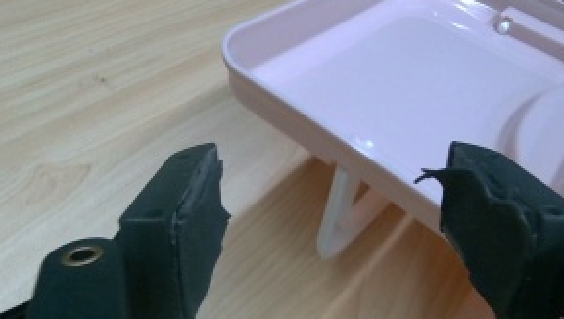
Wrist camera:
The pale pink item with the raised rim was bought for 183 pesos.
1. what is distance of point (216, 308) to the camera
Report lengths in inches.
~8.7 inches.
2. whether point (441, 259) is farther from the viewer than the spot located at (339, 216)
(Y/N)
Y.
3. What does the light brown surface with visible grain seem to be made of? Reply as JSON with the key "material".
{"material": "wood"}
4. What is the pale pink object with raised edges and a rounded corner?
A tray with legs
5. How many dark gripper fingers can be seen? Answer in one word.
Two
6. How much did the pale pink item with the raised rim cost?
183 pesos
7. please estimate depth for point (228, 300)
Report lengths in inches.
~8.9 inches.
